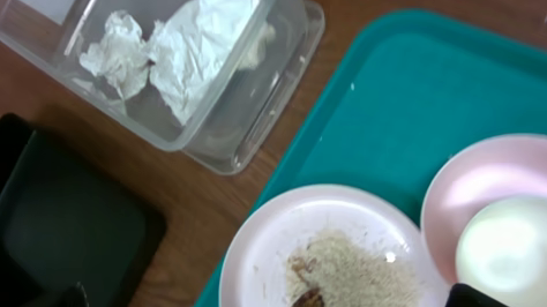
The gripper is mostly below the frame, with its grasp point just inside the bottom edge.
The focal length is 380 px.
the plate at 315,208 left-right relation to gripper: Right
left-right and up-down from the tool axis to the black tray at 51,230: 25.8 centimetres to the left and 18.5 centimetres down
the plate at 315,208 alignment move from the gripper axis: 4.3 centimetres to the right and 9.7 centimetres down
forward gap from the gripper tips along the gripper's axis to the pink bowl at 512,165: 16.4 centimetres
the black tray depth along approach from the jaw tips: 30.1 centimetres
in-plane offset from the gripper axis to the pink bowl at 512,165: 17.1 centimetres to the right and 3.6 centimetres down
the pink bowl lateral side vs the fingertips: Right
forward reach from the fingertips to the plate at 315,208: 20.8 centimetres
